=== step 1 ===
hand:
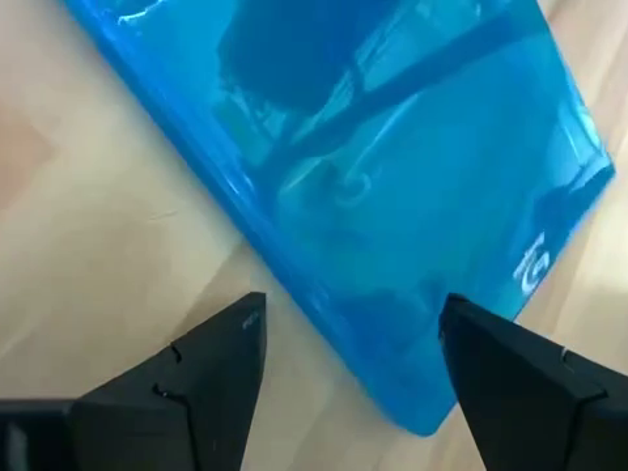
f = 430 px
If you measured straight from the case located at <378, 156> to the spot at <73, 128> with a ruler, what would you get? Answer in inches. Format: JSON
{"value_in": 3.0}
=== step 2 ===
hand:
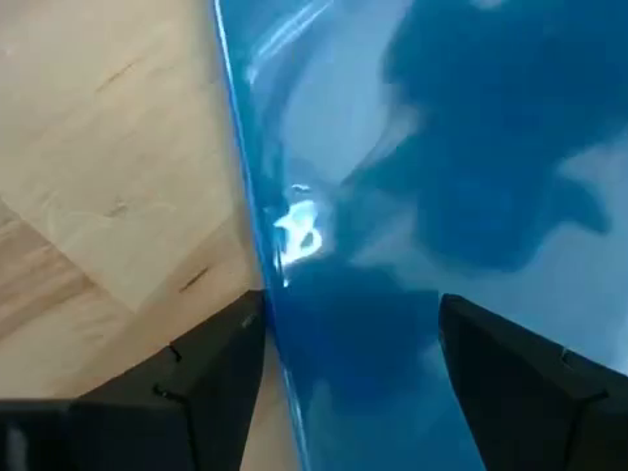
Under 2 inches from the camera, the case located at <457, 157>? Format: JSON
{"value": false}
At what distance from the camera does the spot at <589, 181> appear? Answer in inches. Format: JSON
{"value_in": 5.9}
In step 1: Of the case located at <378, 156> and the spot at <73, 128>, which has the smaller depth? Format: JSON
{"value": "spot at <73, 128>"}
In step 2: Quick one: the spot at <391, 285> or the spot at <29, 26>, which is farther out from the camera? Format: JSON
{"value": "spot at <391, 285>"}
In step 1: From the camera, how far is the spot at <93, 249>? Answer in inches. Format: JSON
{"value_in": 3.3}
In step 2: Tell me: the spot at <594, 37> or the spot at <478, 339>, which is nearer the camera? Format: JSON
{"value": "spot at <478, 339>"}
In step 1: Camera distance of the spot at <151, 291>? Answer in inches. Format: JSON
{"value_in": 3.6}
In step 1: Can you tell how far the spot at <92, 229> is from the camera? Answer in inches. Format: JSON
{"value_in": 3.3}
